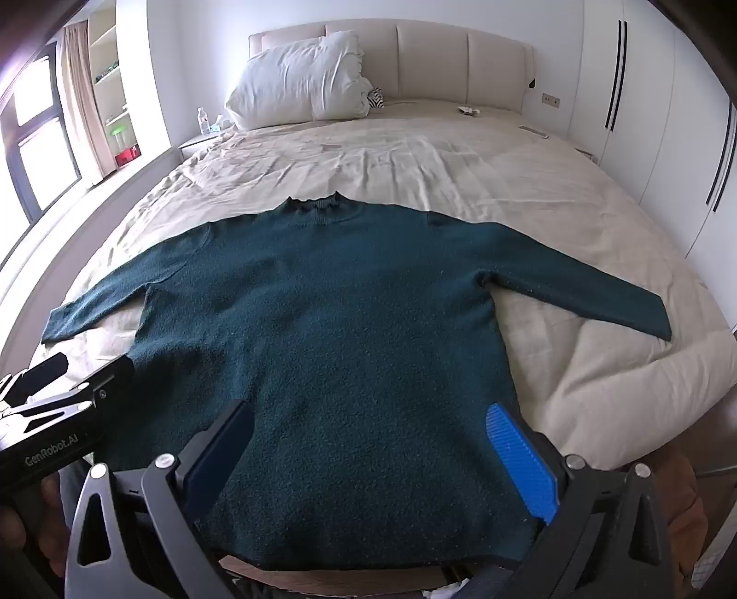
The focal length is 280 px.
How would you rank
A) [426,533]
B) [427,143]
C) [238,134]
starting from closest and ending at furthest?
[426,533]
[427,143]
[238,134]

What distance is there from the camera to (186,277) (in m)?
0.341

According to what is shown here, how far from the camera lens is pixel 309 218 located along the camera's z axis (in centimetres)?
42.4

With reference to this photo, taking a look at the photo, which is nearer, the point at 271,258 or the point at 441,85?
the point at 271,258

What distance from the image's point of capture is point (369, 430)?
218mm

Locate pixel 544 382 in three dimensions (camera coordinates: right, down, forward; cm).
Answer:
(17.7, 6.6, 24.1)

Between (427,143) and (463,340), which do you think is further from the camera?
(427,143)

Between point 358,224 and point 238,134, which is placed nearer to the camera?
point 358,224

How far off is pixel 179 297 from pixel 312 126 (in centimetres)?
92.9

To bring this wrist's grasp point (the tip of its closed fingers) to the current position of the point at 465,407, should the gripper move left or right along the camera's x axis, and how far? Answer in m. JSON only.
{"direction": "right", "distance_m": 0.081}

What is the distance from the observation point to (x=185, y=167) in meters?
0.725

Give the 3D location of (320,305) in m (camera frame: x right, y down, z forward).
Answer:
(-0.054, -0.013, 0.306)

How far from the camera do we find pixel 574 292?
0.314 metres

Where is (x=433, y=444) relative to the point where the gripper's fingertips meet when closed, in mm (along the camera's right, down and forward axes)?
(50, 66, 79)

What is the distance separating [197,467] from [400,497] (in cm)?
16.6

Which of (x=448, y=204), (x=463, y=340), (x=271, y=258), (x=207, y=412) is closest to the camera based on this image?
(x=207, y=412)

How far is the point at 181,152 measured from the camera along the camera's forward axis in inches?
54.70

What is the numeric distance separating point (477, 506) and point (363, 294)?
0.241 m

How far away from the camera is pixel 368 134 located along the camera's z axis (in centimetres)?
79.2

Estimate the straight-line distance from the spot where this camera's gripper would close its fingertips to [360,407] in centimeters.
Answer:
11.0

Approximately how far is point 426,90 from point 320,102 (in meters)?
0.911

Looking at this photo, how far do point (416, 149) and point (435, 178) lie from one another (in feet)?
0.722

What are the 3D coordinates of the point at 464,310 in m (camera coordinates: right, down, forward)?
(0.103, -0.007, 0.296)

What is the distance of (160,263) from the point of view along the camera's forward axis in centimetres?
36.6

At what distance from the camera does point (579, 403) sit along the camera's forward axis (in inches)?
8.65

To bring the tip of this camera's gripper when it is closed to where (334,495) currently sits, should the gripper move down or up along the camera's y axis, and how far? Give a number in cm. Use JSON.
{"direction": "down", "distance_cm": 9.9}

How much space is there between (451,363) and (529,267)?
0.652 feet
